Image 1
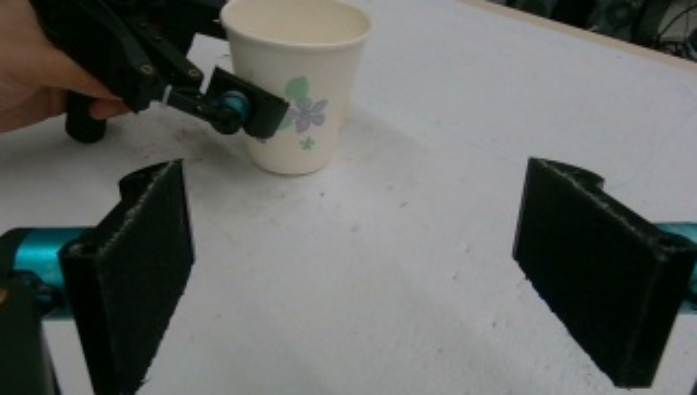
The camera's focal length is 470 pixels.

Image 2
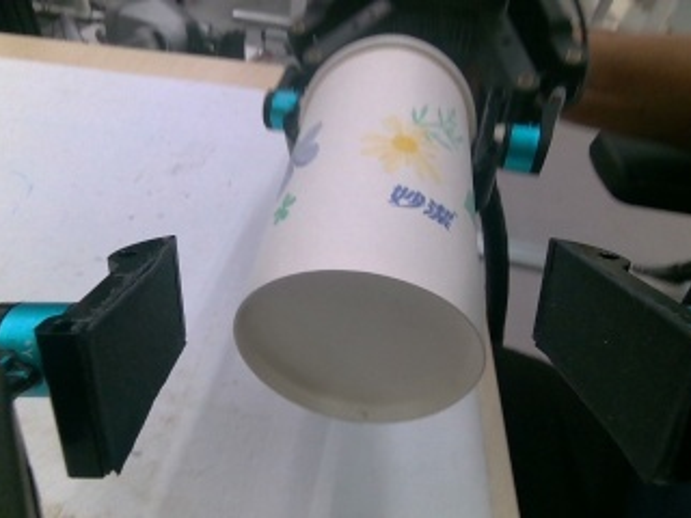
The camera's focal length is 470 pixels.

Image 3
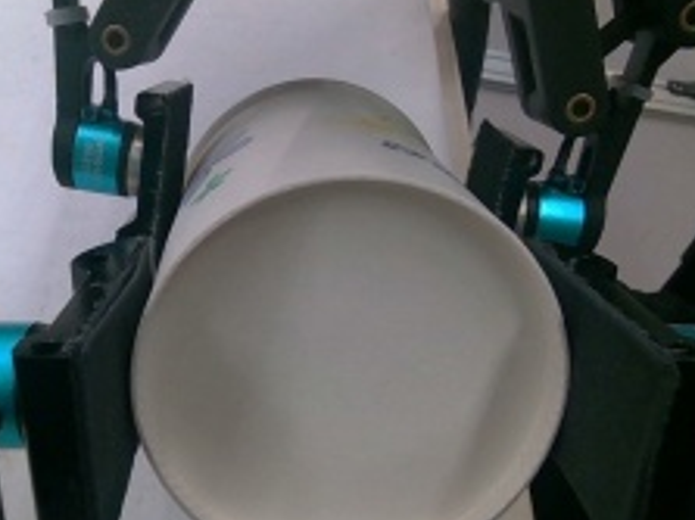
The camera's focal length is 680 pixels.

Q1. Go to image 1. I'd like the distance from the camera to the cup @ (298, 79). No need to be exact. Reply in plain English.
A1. Maybe 23 centimetres.

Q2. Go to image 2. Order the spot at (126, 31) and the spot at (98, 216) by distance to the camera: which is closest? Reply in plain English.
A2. The closer one is the spot at (98, 216).

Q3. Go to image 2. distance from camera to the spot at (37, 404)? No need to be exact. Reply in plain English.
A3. Maybe 20 centimetres.

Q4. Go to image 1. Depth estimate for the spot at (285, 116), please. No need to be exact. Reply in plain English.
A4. The camera is 24 centimetres from the spot at (285, 116).

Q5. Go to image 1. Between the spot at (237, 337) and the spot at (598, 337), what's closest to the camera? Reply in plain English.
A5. I'd say the spot at (598, 337).

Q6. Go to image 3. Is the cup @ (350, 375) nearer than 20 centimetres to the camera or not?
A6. yes

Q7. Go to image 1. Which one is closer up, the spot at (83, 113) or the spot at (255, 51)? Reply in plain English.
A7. The spot at (255, 51) is in front.

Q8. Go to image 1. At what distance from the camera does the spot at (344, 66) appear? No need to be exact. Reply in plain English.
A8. Around 23 centimetres.

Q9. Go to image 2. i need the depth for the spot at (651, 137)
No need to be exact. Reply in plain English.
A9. About 32 centimetres from the camera.

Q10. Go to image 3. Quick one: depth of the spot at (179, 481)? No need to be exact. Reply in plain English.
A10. Roughly 8 centimetres.

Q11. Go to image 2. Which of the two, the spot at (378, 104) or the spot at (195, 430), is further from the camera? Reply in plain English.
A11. My answer is the spot at (195, 430).

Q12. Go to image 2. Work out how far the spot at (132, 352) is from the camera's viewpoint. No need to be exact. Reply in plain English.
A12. I'd say 8 centimetres.

